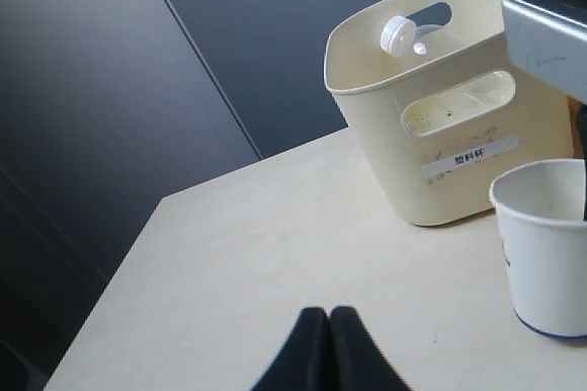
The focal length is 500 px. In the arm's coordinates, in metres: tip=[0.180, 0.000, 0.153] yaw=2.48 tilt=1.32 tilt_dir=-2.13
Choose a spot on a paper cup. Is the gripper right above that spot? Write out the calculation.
Paper cup: at (565, 286)
Going straight down, the gripper lands: below the picture
Gap right in the picture ≈ 0.086 m
Gap up in the picture ≈ 0.126 m
Picture right, in the arm's axes = (cos(yaw), sin(yaw)) = (cos(2.48), sin(2.48)) = (-0.789, 0.614)
Picture up, in the arm's axes = (-sin(yaw), cos(yaw)) = (-0.614, -0.789)
Move = gap right × picture right + gap up × picture up = 0.086 × (-0.789, 0.614) + 0.126 × (-0.614, -0.789) = (-0.145, -0.047) m
Goal = tip + move = (0.180, 0.000) + (-0.145, -0.047) = (0.035, -0.047) m
Distance to move = √((-0.145)² + (-0.047)²) = 0.152 m
Lined up (within 0.02 m)? 0.152 ≥ 0.02, so no
